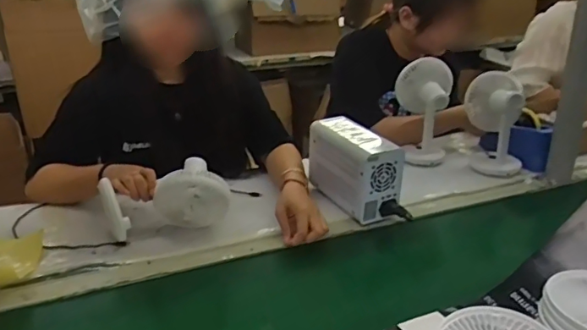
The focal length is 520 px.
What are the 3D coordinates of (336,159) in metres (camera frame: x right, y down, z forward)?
(0.084, -0.011, 1.019)

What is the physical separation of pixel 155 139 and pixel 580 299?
88.4cm

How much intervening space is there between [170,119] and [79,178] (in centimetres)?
22.8

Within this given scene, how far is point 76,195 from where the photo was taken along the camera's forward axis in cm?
105.9

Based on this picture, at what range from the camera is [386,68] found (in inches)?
55.96

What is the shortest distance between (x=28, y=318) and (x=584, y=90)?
1.115 meters

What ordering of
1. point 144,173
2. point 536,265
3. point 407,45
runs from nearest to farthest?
point 536,265
point 144,173
point 407,45

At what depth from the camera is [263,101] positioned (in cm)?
119.1

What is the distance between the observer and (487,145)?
1249 mm

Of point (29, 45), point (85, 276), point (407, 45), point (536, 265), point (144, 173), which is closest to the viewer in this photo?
point (536, 265)

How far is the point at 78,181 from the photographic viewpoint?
105.8cm

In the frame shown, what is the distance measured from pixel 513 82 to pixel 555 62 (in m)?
0.526

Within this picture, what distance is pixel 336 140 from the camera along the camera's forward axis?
40.04 inches

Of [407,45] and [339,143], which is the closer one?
[339,143]

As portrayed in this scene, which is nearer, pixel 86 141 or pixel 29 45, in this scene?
pixel 86 141

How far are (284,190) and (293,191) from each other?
0.017m

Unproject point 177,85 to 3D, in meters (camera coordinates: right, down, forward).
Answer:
(-0.254, -0.173, 1.132)

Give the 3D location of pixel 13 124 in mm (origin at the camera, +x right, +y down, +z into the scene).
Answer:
(-924, -132, 1709)

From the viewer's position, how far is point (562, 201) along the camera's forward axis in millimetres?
1096

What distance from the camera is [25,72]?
69.42 inches

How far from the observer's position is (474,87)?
1191 mm

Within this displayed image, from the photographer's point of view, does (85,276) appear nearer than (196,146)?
Yes

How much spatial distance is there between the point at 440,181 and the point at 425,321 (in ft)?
1.924
